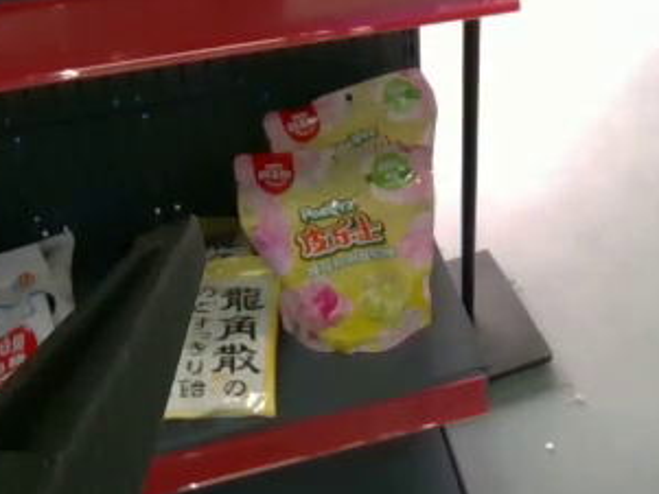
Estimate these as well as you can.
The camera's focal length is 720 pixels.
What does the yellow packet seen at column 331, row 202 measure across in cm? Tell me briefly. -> 15.7 centimeters, roughly.
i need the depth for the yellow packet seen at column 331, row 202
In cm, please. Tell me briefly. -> Close to 62.5 centimeters.
